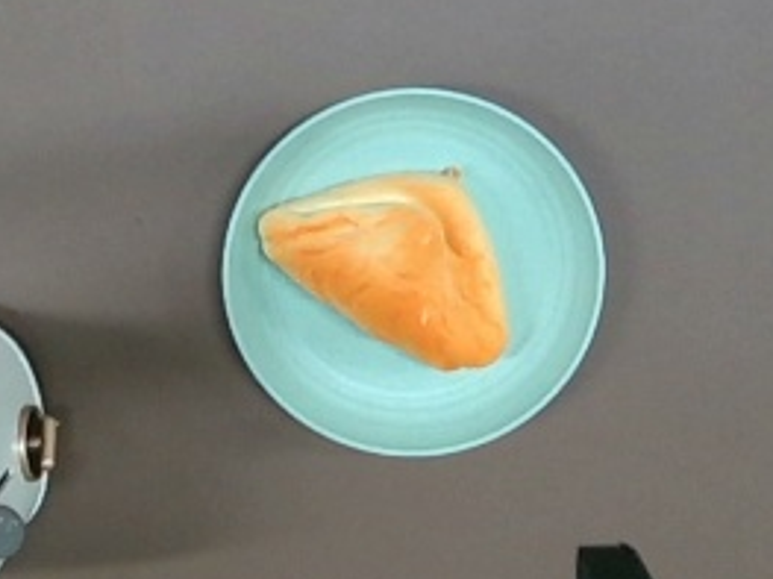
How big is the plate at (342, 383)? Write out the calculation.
Real span ≈ 20.1 cm
Edge pixels: (224, 271), (603, 271)
Span in pixels = 603 − 224 = 379 px
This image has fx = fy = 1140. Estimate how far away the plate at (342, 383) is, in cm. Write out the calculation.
Distance from the camera = focal length × real span / span in pixels = 1140 × 20.1 / 379 = 60.5 cm
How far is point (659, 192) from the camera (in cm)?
60.9
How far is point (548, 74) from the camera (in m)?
0.600
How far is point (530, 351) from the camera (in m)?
0.614
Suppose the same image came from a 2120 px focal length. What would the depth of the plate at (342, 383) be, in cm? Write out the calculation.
Distance from the camera = focal length × real span / span in pixels = 2120 × 20.1 / 379 = 112.4 cm
